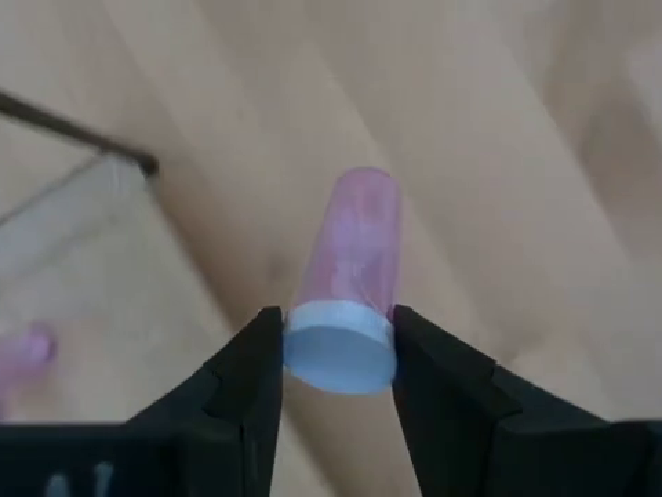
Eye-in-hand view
Is the point at (x=137, y=380) or is the point at (x=527, y=405) the farther one from the camera? The point at (x=137, y=380), I'd say.
From the camera, how far is the point at (x=433, y=231)? Roughly is fine. 0.27 m.
how about the point at (x=629, y=417), is it farther than 0.67 m from the camera Nope
what depth is the point at (x=275, y=187) at
Roughly is fine. Depth: 0.27 m.
camera to the point at (x=545, y=348) distance pls
Roughly is fine. Roughly 0.28 m from the viewpoint.
Checking: how far is the point at (x=265, y=227) from my camera right now? Roughly is fine. 0.27 m from the camera.
